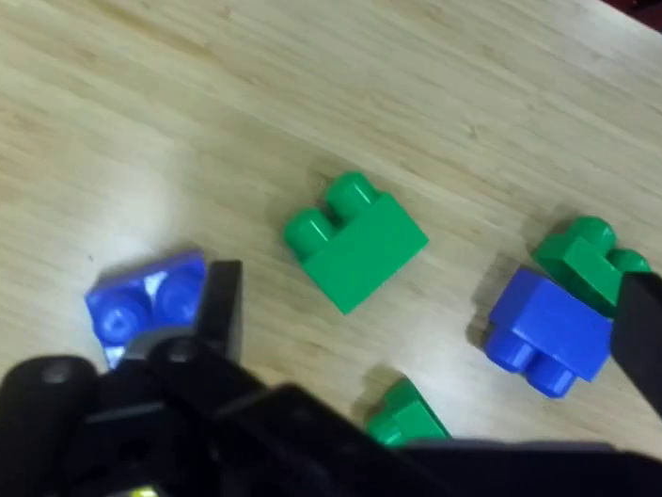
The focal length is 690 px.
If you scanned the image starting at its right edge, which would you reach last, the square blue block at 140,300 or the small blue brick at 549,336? The square blue block.
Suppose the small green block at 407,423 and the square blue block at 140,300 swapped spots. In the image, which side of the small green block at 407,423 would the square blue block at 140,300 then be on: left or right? Right.
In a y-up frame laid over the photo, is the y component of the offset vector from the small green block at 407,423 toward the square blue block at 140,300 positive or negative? Positive.
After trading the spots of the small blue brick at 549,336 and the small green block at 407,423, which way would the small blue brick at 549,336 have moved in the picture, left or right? Left.
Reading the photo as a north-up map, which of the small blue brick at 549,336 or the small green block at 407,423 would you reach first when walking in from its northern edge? The small blue brick.
